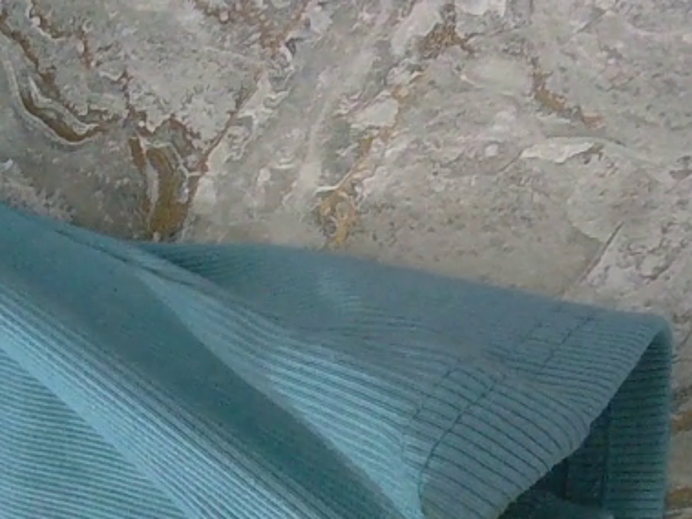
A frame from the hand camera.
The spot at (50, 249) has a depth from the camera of 189 millimetres.
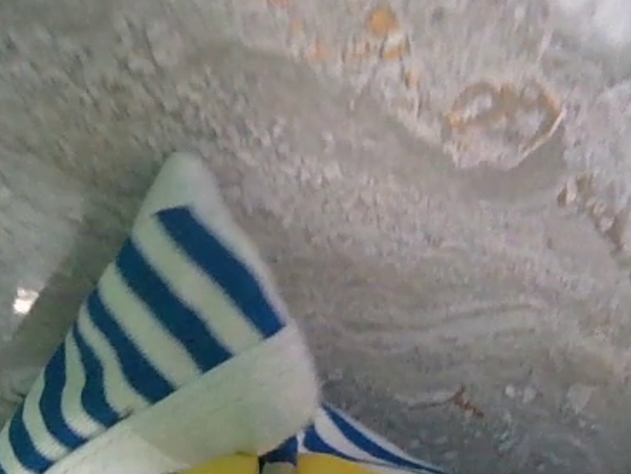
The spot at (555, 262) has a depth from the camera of 140 millimetres.
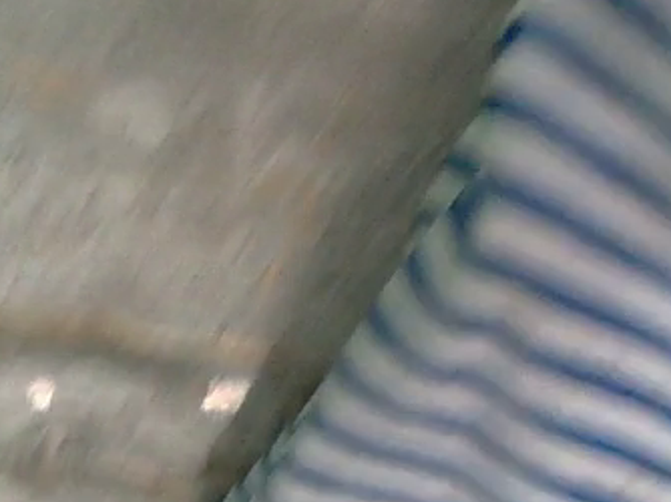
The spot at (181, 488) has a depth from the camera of 149 millimetres.
